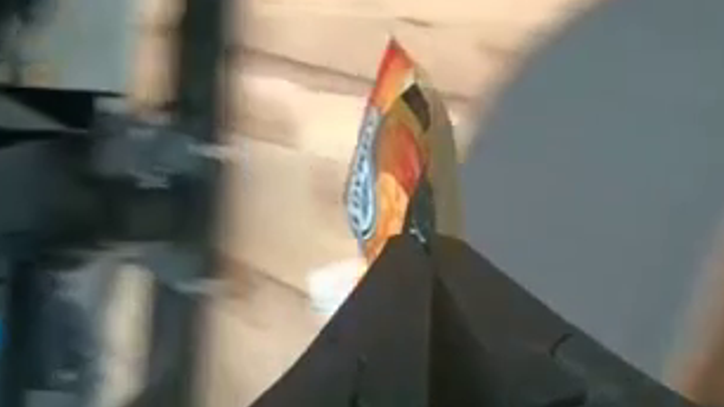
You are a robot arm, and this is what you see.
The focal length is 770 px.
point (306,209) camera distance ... 523 millimeters.
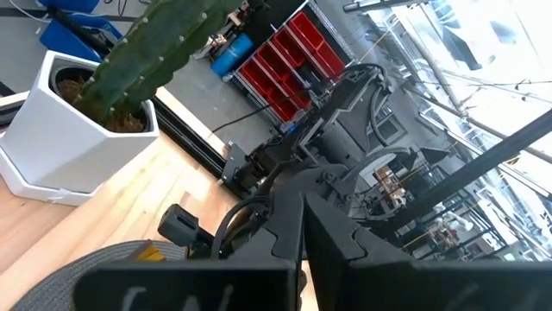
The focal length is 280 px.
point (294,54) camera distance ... 4357 millimeters.
